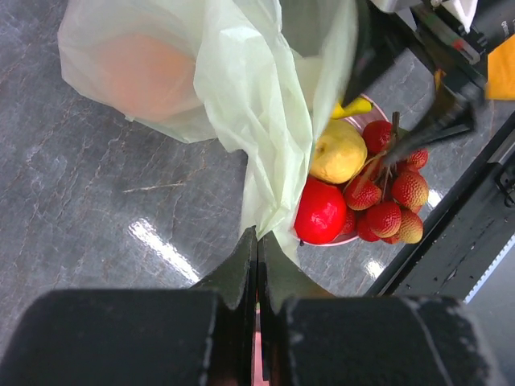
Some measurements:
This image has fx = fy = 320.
Which direction and how far sideways to align the fingertips with the pink plate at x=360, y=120?

right: 12.8 cm

Say the depth of the pink plate.

approx. 40.4 cm

Estimate the straight-line distance from the gripper tips to the plastic bag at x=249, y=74.

approx. 7.1 cm

